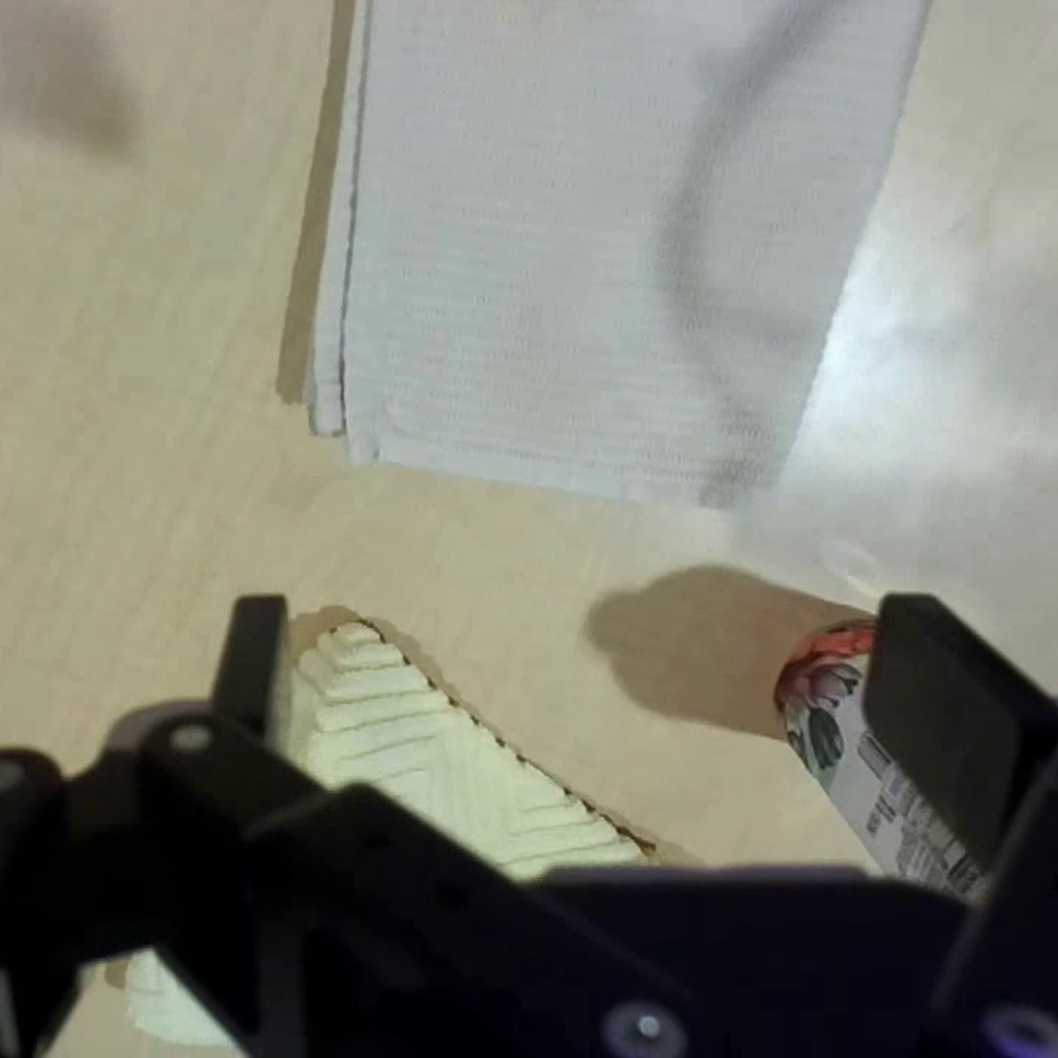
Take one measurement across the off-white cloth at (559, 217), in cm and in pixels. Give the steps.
True span ≈ 18.2 cm
Endpoints: (337, 184), (850, 262)
Span in pixels = √((850 − 337)² + (262 − 184)²) = 519 px
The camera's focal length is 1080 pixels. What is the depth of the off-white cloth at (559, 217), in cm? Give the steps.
Depth = focal length × true span / span in pixels = 1080 × 18.2 / 519 = 37.9 cm
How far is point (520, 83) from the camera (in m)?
0.36
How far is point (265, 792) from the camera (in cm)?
10.6
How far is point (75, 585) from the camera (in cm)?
41.7
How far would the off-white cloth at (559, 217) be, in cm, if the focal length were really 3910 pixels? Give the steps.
Depth = focal length × true span / span in pixels = 3910 × 18.2 / 519 = 137.1 cm
